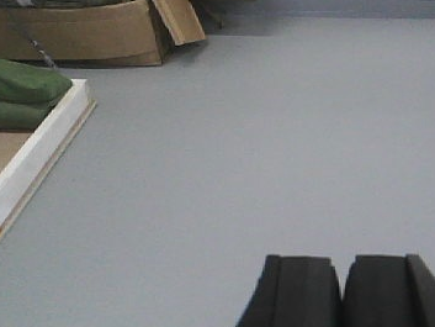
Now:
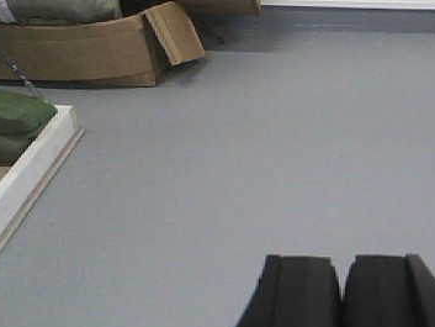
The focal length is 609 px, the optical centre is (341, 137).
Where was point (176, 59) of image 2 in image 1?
[180, 40]
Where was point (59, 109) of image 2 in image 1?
[75, 82]
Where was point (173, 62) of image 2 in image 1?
[176, 42]
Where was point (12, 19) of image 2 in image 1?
[29, 2]
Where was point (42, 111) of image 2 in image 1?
[60, 83]
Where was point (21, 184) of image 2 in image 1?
[44, 145]
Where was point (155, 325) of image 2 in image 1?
[170, 258]
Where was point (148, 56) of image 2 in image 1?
[154, 37]
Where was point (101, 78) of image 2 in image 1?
[110, 57]
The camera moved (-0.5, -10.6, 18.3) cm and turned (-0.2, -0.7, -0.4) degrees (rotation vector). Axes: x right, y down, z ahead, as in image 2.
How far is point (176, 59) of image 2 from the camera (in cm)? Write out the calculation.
Same point in image 1: (180, 40)
Lens distortion: small
Corrected for the turn = (180, 40) rotated by (0.2, 0.7, 0.4) degrees = (189, 37)
Disparity in y = 37 - 59 = -22 px
Pixels from centre = 37 - 137 = -100 px
Depth = (focal length * move down - pixels from centre * move ahead) / disparity = (609 * (-10.6) - (-100) * 18.3) / (-22) = (-6455.4 - (-1830)) / (-22) = -4625.4 / (-22) = 210.2 cm
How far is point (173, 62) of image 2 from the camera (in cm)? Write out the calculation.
Same point in image 1: (176, 42)
Lens distortion: small
Corrected for the turn = (176, 42) rotated by (0.2, 0.7, 0.4) degrees = (185, 39)
Disparity in y = 39 - 62 = -23 px
Pixels from centre = 39 - 137 = -98 px
Depth = (focal length * move down - pixels from centre * move ahead) / disparity = (609 * (-10.6) - (-98) * 18.3) / (-23) = (-6455.4 - (-1793.4)) / (-23) = -4662 / (-23) = 202.7 cm
